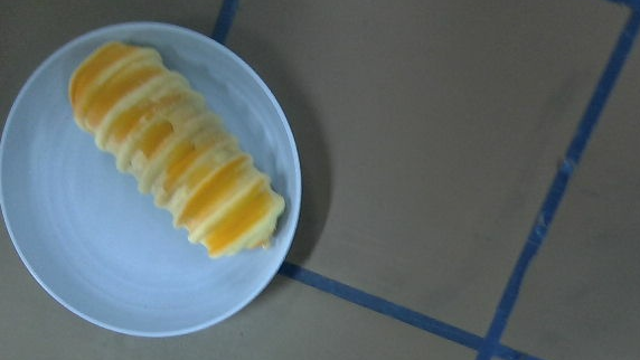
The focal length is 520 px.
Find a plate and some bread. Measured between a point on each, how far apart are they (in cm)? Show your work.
Plate: pixel (93, 239), depth ≈ 35.9 cm
Bread: pixel (140, 109), depth ≈ 30.5 cm
Gap in the image plane ≈ 9.3 cm
Depth gap = 35.9 - 30.5 = 5.4 cm
Distance = √(gap in the image plane² + depth gap²) = √(9.3² + 5.4²) = 10.8 cm
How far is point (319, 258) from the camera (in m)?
0.355
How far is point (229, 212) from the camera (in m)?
0.311
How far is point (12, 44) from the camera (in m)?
0.356
